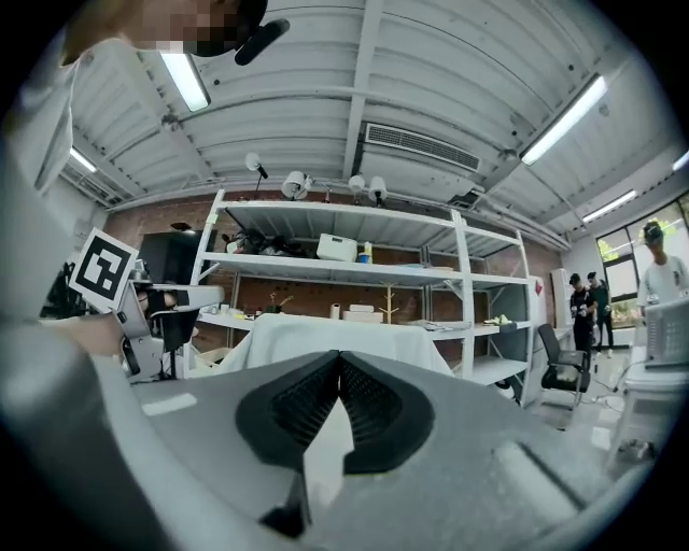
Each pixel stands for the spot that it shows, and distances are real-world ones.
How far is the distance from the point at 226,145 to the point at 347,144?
1.46m

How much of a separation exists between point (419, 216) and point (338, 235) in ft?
2.41

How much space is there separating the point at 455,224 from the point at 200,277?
197.3 cm

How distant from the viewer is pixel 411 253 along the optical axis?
171.4 centimetres

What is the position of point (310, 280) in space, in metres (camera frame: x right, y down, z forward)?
(-0.312, 0.079, 1.571)

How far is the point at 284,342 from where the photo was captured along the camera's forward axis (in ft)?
0.64

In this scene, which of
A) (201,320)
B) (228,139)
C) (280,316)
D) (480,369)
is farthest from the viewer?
(228,139)

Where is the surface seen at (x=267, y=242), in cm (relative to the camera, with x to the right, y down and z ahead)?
(-53.7, -21.3, 109.6)

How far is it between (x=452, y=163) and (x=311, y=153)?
1532mm

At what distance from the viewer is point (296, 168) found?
6.090 feet

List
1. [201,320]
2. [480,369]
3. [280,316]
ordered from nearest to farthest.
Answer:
[280,316] < [201,320] < [480,369]

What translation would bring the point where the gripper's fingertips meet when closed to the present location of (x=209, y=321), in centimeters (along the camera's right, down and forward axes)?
(-84.6, 26.1, 74.3)

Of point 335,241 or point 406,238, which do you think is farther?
point 406,238

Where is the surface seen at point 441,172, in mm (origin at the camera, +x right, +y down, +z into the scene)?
(1031, -1034, 1376)

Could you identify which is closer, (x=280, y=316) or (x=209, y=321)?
(x=280, y=316)

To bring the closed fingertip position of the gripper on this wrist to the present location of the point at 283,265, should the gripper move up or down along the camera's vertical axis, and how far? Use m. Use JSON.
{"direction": "up", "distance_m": 0.097}

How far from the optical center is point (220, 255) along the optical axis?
0.95 meters

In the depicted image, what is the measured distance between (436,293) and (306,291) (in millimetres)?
1381

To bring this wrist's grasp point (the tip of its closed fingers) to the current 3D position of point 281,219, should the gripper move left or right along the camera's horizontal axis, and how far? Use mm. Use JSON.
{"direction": "left", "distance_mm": 498}

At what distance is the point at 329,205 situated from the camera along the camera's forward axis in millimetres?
1083

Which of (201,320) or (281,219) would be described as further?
(281,219)

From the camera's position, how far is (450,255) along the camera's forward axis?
5.666 ft

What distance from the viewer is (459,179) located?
4.577 ft

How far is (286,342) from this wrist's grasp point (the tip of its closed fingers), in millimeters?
115

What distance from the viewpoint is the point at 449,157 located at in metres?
1.21

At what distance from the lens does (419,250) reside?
1685 mm

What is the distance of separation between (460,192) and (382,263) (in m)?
1.30
